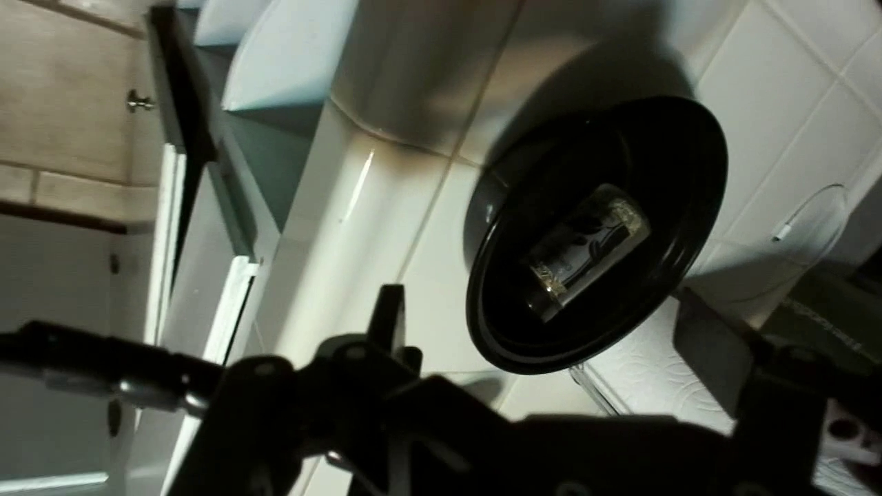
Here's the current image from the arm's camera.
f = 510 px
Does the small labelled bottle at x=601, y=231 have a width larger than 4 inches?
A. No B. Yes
A

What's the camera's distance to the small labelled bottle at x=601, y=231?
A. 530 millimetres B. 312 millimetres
B

